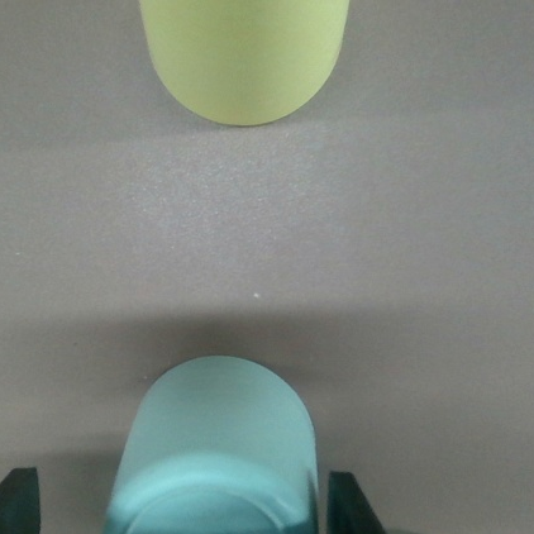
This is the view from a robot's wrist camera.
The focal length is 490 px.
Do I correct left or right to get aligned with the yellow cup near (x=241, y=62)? right
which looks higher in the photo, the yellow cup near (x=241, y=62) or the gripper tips the yellow cup near (x=241, y=62)
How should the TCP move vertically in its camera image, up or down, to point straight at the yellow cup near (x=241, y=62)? up
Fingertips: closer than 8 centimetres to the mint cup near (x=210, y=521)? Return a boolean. true
